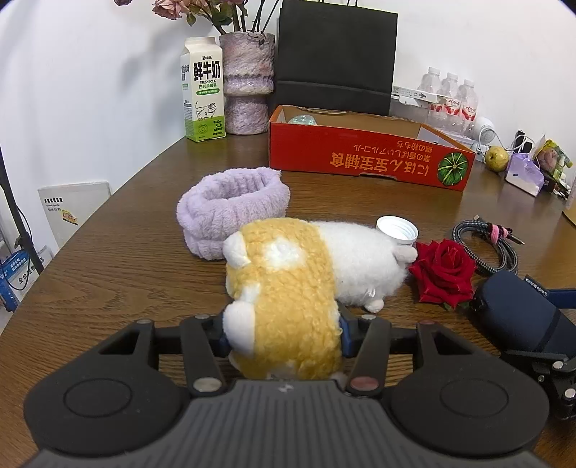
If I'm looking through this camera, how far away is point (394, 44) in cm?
Close to 42.7 cm.

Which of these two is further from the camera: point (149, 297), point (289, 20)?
Looks like point (289, 20).

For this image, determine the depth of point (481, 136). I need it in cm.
Estimated at 57.6 cm.

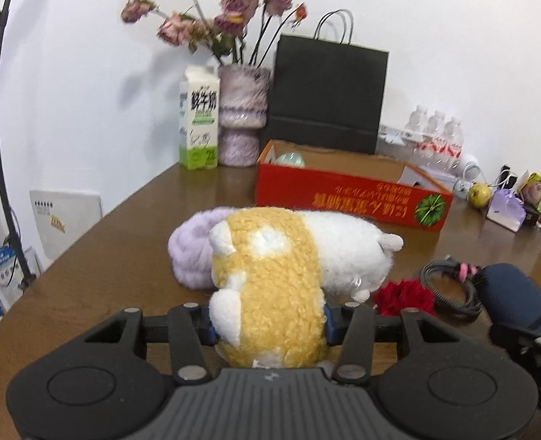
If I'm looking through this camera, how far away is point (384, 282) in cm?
Close to 27.0 cm.

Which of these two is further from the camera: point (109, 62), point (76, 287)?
Looks like point (109, 62).

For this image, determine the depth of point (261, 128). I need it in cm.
Estimated at 61.0 cm.

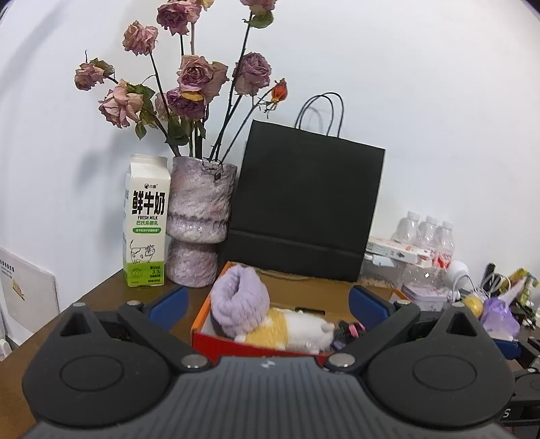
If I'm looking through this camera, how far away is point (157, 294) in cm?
Close to 39.9 cm.

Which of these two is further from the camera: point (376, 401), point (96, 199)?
Looks like point (96, 199).

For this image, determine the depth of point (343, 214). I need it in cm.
Estimated at 43.6 cm.

